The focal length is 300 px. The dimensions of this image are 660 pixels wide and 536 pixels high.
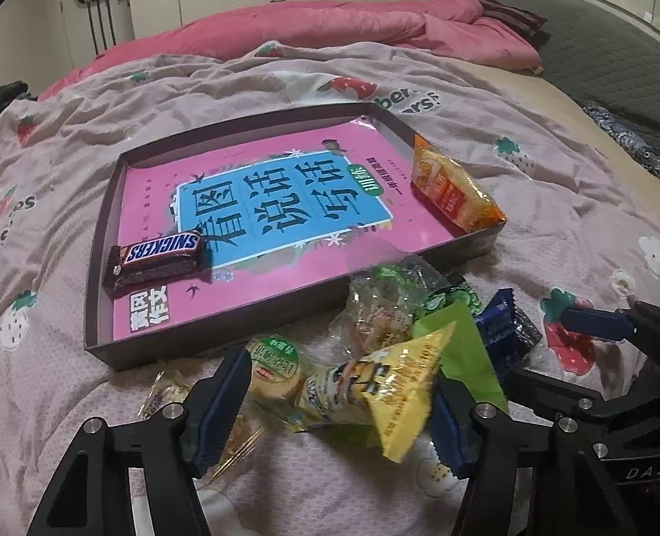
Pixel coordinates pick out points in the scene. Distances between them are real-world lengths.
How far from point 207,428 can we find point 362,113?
0.358 metres

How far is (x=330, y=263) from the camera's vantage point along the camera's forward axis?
0.205 metres

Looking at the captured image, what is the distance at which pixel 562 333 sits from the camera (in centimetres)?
17.2

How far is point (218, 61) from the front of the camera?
0.498 meters

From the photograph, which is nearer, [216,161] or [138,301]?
[138,301]

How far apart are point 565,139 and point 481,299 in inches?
17.21

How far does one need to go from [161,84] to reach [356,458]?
57.2 centimetres

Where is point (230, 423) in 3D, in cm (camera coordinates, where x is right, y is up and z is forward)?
(-3.3, -5.2, 8.5)

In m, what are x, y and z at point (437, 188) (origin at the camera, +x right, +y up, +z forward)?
(0.087, 0.065, 0.222)

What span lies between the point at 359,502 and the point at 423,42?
109.8 centimetres

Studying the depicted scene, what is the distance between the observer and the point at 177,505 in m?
0.041

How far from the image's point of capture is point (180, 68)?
16.79 inches

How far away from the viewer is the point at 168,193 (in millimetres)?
245

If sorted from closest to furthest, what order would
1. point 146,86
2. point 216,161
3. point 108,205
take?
point 108,205 → point 216,161 → point 146,86

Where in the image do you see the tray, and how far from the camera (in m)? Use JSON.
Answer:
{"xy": [98, 282], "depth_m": 0.161}

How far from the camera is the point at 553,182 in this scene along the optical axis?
307mm

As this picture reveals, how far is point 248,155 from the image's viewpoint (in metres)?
0.285

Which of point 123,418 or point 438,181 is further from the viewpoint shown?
point 438,181
